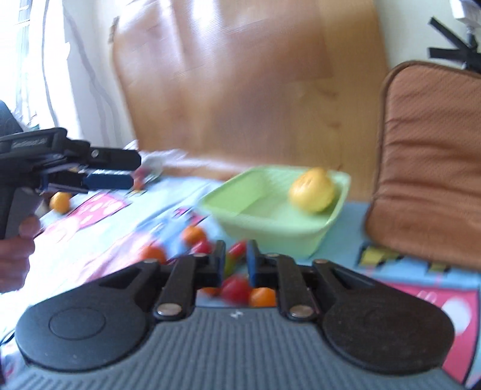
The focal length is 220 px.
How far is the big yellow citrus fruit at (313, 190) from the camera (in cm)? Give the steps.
Real span ~ 6.2 cm
Edges: (298, 176), (329, 206)
Span in pixels = sqrt((329 - 298)**2 + (206 - 176)**2) = 43 px
Distance from the camera = focal length * real span / span in pixels = 220 * 6.2 / 43 = 31.7 cm
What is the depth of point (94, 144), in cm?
74.3
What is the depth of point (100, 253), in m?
0.303
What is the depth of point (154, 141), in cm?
66.9
